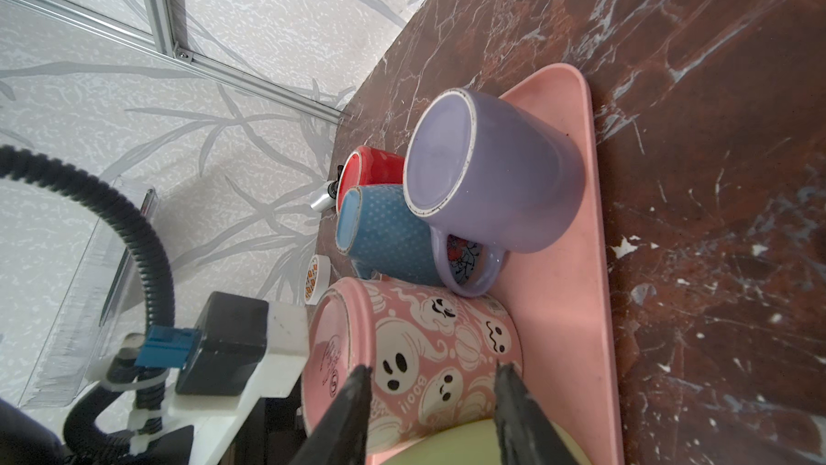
- gripper needs to avoid the tray at (571, 305) — move left or right? Answer in JSON.
- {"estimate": "left"}
- From the viewpoint of the camera, is the pink mug at (418, 354) to the right or left of the tray at (571, 305)? Answer in JSON.
- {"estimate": "left"}
- Quick check: if the gripper pushes 2.7 in straight ahead, do the fingertips go beyond the pink mug at (418, 354)? Answer in JSON.
- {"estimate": true}
- Suppose the gripper extends 6 in forward. Do the fingertips end up short of the point level with the tray at (571, 305)? Answer in JSON.
- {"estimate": false}
